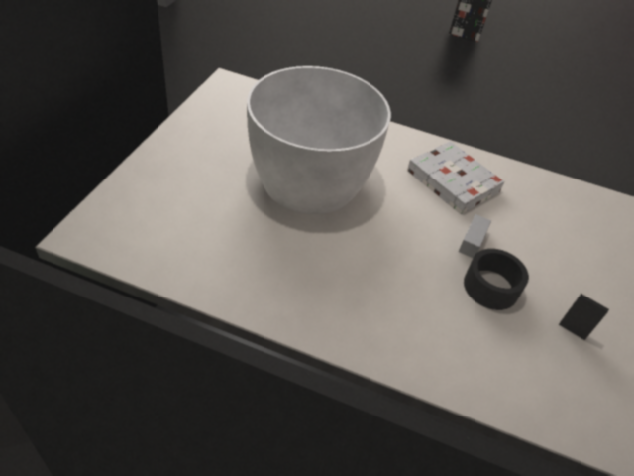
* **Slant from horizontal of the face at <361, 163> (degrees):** 87
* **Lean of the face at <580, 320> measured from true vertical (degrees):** 0
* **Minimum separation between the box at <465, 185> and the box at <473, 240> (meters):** 0.032
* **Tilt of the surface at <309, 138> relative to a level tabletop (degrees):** 70
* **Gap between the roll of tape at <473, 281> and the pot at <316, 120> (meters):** 0.233
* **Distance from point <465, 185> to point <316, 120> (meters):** 0.324
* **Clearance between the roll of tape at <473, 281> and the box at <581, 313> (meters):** 0.074
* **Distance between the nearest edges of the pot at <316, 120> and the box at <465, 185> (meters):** 0.100
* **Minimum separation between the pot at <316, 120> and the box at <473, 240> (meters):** 0.203
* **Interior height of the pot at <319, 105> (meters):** 0.176
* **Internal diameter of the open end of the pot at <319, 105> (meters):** 0.244
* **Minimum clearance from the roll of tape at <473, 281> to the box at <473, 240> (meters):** 0.017
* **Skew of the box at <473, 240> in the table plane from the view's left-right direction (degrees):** 63
